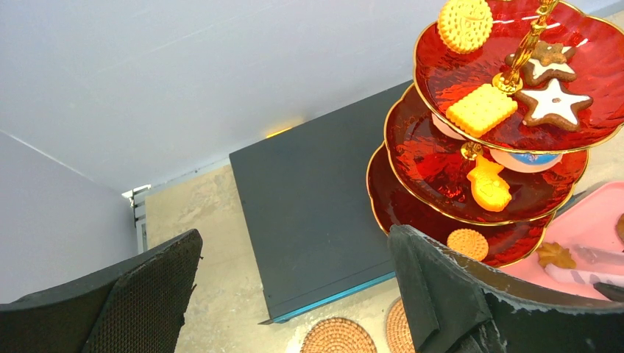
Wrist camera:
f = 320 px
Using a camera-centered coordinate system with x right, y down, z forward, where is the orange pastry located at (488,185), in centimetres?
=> (17.4, 0.6, 31.8)
